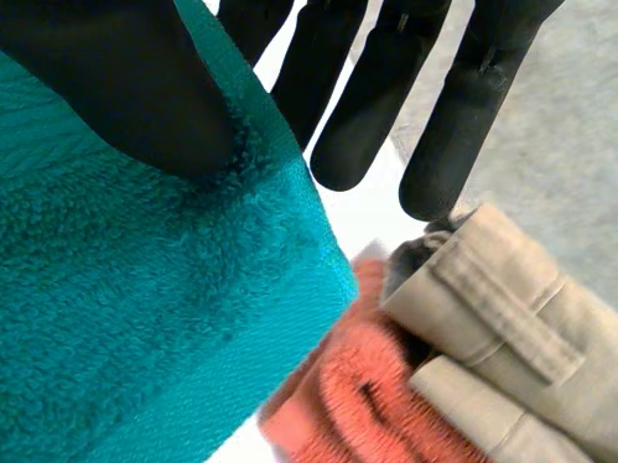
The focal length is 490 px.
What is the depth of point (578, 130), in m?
0.503
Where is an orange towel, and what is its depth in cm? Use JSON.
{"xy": [363, 440], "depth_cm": 17.4}
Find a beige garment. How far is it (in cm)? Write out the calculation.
Location: (491, 300)
Edges: (513, 397), (589, 291)
Apparent span = sqrt((589 - 513)^2 + (397 - 291)^2) = 130 px
True span ≈ 4.3 cm
Depth = focal length * true span / apparent span = 490 * 4.3 / 130 = 16.2 cm
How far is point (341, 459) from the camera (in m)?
0.186
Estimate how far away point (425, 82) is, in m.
0.551
